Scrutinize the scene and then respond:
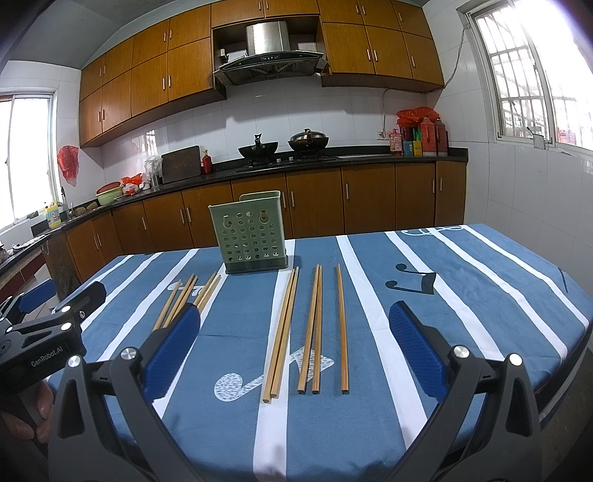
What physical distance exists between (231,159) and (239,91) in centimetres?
67.2

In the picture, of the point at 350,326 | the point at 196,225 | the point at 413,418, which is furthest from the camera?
the point at 196,225

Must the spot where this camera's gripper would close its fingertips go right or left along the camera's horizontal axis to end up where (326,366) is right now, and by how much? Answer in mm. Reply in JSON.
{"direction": "right", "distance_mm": 33}

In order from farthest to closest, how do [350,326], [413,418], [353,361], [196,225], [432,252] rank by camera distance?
1. [196,225]
2. [432,252]
3. [350,326]
4. [353,361]
5. [413,418]

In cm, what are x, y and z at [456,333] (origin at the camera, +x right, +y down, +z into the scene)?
(20.6, 11.8, 22.2)

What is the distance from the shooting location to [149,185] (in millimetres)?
1886

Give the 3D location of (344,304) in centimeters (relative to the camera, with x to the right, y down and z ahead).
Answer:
(7.0, 9.2, 31.8)

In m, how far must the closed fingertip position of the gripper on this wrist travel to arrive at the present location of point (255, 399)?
0.143

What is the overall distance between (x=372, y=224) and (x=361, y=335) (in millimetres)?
1489

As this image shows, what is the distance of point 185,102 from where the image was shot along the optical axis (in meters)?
1.526

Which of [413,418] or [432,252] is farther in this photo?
[432,252]

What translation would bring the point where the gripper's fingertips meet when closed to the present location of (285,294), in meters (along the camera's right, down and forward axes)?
(-0.017, 0.047, 0.226)

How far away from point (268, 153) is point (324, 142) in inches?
16.99

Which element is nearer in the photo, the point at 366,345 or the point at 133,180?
the point at 366,345

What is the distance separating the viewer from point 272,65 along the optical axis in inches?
53.93

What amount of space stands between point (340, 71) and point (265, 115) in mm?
787

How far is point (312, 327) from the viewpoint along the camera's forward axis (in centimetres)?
28.2

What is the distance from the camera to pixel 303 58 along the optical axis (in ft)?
4.232

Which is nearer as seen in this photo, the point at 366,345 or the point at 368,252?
the point at 366,345

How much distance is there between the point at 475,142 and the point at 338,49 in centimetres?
133.8

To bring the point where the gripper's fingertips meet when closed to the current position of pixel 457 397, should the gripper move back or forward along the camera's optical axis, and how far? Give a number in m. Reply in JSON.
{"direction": "back", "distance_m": 0.088}

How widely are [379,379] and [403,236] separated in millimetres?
417

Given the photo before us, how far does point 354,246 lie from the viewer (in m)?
0.513

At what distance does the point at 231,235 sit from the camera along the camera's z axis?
418 millimetres

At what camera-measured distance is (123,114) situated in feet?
4.462

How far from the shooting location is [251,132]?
187.5 centimetres

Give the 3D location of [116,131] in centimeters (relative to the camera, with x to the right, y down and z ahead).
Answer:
(-177.4, -108.9, 152.1)
